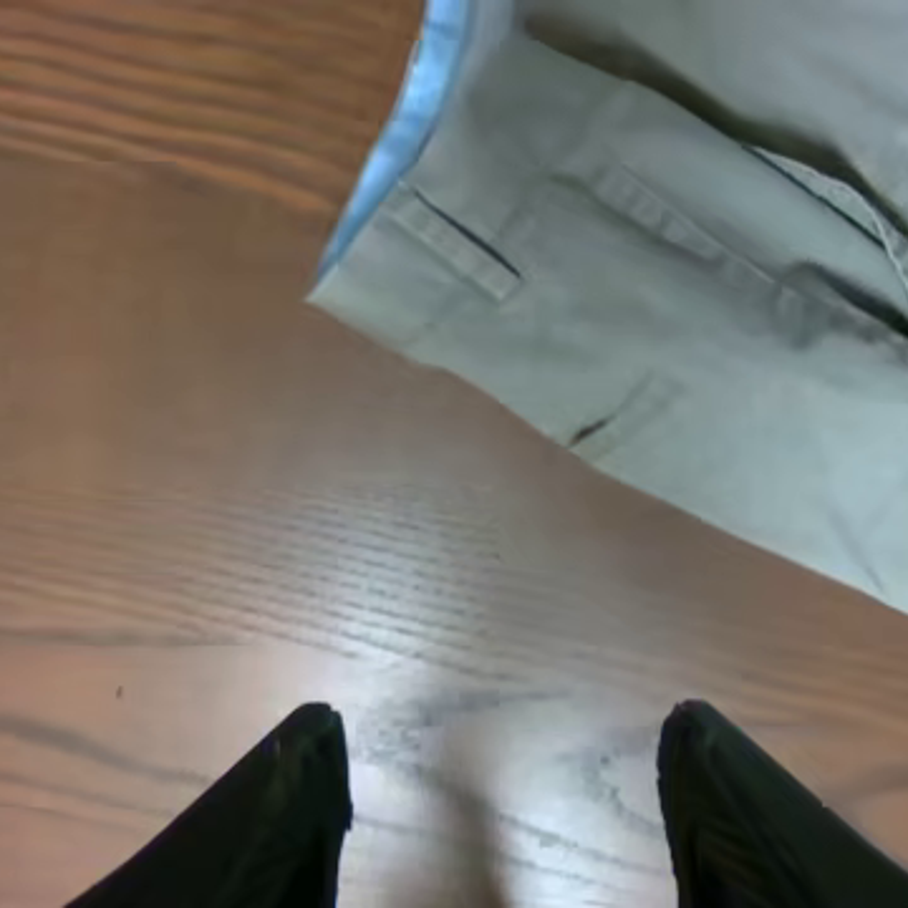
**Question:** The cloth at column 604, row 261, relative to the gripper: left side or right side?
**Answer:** Going by the photo, right.

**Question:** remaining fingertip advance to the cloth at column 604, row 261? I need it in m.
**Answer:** The cloth at column 604, row 261: 0.238 m.

